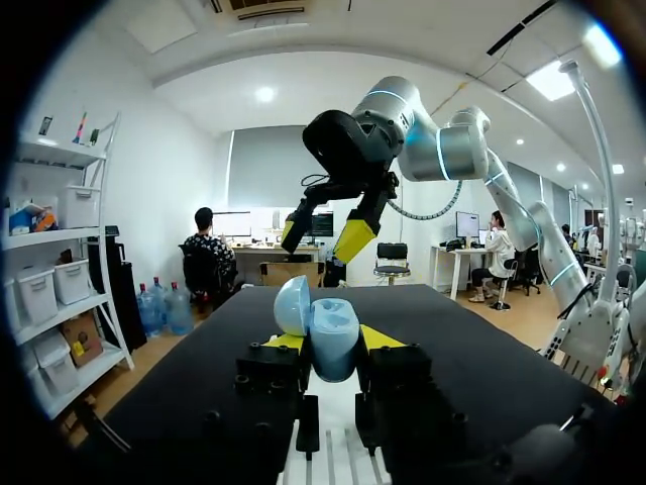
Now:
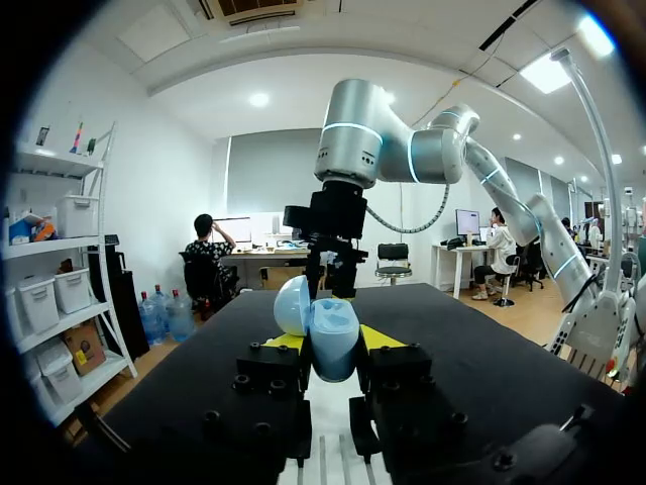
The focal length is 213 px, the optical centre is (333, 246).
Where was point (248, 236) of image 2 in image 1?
[248, 231]
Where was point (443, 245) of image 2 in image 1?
[442, 246]
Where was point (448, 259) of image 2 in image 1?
[446, 260]
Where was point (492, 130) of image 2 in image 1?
[496, 134]
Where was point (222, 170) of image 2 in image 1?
[224, 164]
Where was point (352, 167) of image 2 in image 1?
moved
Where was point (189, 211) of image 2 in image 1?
[189, 204]
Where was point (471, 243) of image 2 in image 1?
[470, 245]
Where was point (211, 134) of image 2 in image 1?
[214, 128]
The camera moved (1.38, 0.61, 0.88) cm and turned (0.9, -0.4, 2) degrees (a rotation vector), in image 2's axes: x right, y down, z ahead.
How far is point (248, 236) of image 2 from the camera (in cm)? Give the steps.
Match in image 1: (248, 231)
Lens distortion: small
With the camera's turn undone = (248, 231) rotated by (-0.9, 0.4, -2) degrees = (249, 237)
Shift in x = 249 - 248 = 1 px, too small to triangulate
Depth by eye ≈ 267.9 cm
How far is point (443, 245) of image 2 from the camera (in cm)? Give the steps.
Match in image 1: (442, 246)
Lens distortion: too large to triangulate
Depth by eye ≈ 240.2 cm
